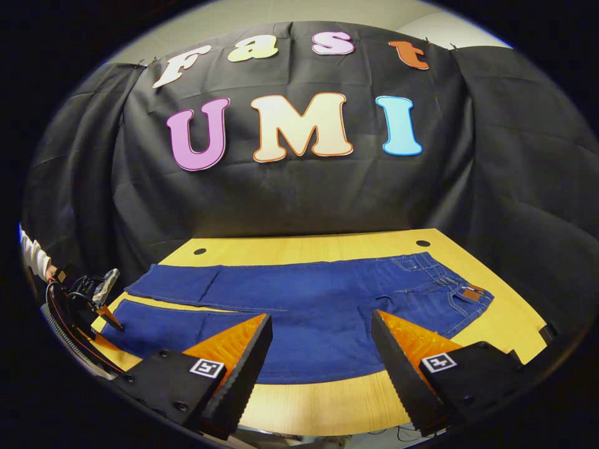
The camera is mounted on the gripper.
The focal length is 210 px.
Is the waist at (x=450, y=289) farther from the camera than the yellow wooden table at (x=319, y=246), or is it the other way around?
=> the yellow wooden table
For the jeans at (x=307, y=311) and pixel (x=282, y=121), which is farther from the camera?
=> pixel (x=282, y=121)
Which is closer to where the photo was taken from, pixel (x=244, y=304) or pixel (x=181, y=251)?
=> pixel (x=244, y=304)
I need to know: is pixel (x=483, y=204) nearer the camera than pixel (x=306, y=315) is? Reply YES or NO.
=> NO
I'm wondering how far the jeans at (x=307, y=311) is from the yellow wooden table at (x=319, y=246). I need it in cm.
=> approximately 34.0 centimetres
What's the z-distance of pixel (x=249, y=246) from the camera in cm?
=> approximately 72.4 centimetres
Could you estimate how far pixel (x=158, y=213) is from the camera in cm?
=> approximately 74.4 centimetres
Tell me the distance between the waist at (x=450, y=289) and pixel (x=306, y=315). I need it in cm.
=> approximately 34.1 centimetres
